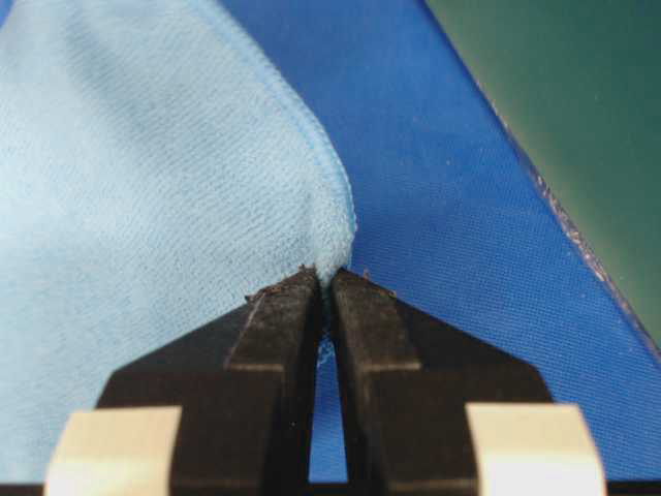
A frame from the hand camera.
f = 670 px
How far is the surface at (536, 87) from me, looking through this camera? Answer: The surface at (536, 87) sits about 26.6 cm away.
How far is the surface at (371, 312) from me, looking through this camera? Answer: The surface at (371, 312) sits about 11.6 cm away.
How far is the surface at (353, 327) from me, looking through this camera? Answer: The surface at (353, 327) sits about 10.9 cm away.
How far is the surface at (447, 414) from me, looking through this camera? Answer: The surface at (447, 414) sits about 7.7 cm away.
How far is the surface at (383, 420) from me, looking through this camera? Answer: The surface at (383, 420) sits about 7.9 cm away.
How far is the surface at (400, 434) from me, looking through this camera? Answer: The surface at (400, 434) sits about 7.6 cm away.
